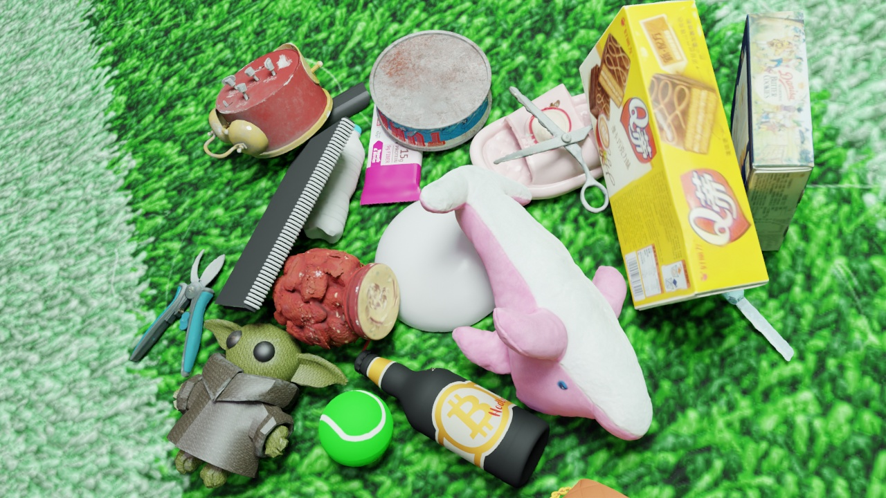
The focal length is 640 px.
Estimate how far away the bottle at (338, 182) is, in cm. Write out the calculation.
Opposite edges: (359, 127), (305, 235)
Real span across the line of sight ~ 13.1 cm
Span in pixels = sqrt((359 - 305)**2 + (235 - 127)**2) = 121 px
Depth = focal length * real span / span in pixels = 640 * 13.1 / 121 = 69.3 cm
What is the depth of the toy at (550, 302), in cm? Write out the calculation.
Opposite edges: (420, 202), (652, 410)
Real span across the line of sight ~ 26.4 cm
Span in pixels = sqrt((652 - 420)**2 + (410 - 202)**2) = 312 px
Depth = focal length * real span / span in pixels = 640 * 26.4 / 312 = 54.2 cm
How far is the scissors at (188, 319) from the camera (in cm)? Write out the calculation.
Opposite edges: (221, 255), (184, 376)
Real span across the line of sight ~ 13.8 cm
Span in pixels = sqrt((221 - 184)**2 + (376 - 255)**2) = 127 px
Depth = focal length * real span / span in pixels = 640 * 13.8 / 127 = 69.5 cm
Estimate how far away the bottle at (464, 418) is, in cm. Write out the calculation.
Opposite edges: (357, 356), (539, 460)
Real span across the line of sight ~ 18.2 cm
Span in pixels = sqrt((539 - 357)**2 + (460 - 356)**2) = 210 px
Depth = focal length * real span / span in pixels = 640 * 18.2 / 210 = 55.5 cm
